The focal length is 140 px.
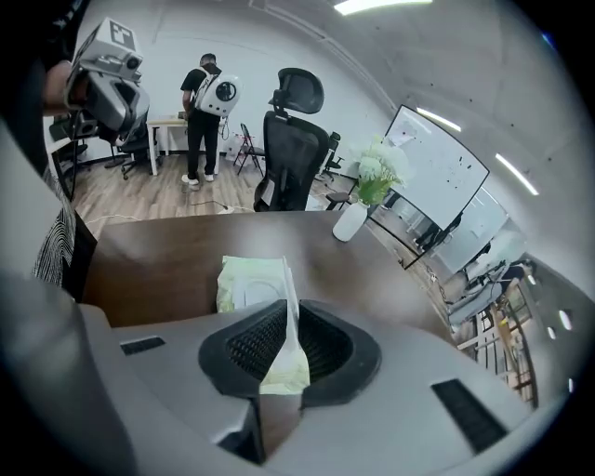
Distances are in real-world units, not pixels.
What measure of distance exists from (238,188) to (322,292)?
197.0cm

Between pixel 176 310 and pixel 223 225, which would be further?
pixel 223 225

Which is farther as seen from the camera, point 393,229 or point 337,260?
point 393,229

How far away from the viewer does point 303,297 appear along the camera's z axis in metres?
0.246

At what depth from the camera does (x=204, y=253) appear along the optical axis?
0.776ft

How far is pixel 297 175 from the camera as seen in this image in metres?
0.750

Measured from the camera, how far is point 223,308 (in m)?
0.144

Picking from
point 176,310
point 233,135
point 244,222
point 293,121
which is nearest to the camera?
point 176,310

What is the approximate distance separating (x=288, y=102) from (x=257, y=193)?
2.224 feet

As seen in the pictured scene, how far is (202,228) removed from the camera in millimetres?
273

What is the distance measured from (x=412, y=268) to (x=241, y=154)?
3.800 metres

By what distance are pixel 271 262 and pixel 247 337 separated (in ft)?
0.576

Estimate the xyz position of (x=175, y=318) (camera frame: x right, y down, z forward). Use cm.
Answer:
(-17.1, 12.3, 14.4)

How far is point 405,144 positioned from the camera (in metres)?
1.136

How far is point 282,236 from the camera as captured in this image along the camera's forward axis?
0.343m

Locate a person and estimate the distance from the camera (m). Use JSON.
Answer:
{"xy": [195, 132], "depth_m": 1.119}

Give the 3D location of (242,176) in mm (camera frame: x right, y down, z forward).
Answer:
(-884, -933, 2159)

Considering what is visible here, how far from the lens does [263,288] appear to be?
0.557ft
